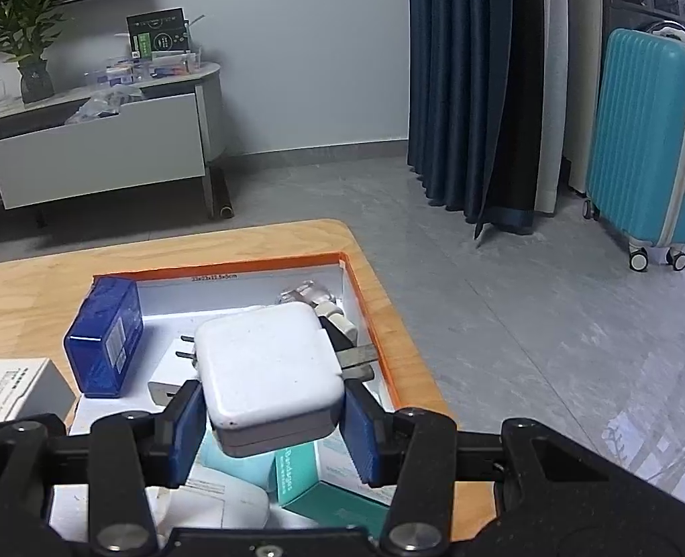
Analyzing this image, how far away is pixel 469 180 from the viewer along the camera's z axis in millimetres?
1361

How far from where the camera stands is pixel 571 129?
60.74 inches

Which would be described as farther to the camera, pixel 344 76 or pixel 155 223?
pixel 344 76

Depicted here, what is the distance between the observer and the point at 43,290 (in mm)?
467

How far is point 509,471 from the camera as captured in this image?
8.0 centimetres

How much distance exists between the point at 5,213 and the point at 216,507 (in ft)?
5.818

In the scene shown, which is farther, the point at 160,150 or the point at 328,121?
the point at 328,121

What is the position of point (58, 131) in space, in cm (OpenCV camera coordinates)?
(-71.0, -37.9, 108.3)

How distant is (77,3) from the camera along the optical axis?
1.275 metres

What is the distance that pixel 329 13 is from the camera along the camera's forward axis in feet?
5.006

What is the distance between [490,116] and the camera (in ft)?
3.834

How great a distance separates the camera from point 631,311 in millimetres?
1058

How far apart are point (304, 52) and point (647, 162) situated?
114.4 cm

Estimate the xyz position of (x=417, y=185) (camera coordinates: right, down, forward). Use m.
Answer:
(0.257, -0.310, 1.656)

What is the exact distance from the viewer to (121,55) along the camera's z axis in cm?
141.6

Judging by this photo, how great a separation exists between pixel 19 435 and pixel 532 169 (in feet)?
4.482

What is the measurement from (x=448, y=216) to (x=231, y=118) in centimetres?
81.6

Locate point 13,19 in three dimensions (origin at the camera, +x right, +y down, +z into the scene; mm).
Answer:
(-915, -756, 1059)

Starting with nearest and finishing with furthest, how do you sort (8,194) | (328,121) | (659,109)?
1. (659,109)
2. (8,194)
3. (328,121)

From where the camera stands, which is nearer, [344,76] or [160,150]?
[160,150]

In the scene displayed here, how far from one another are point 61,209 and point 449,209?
1303 mm

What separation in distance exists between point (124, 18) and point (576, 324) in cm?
157.6

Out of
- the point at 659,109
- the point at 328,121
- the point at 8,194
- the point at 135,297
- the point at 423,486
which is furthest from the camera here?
the point at 328,121
